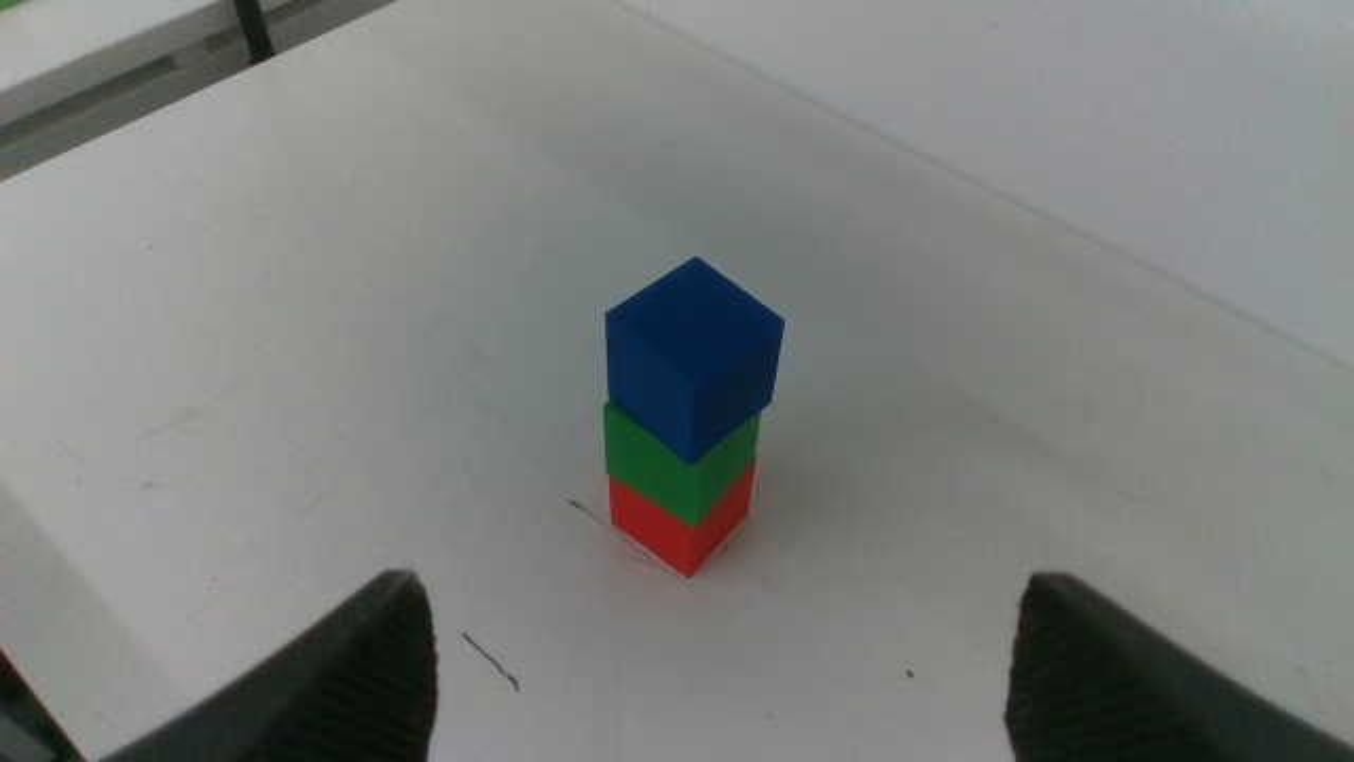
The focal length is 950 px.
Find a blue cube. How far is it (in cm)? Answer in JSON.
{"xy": [692, 335], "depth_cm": 34.7}
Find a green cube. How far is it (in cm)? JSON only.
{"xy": [680, 485], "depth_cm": 39.4}
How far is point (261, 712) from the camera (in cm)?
8.2
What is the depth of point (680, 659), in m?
0.43
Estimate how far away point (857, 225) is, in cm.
63.8
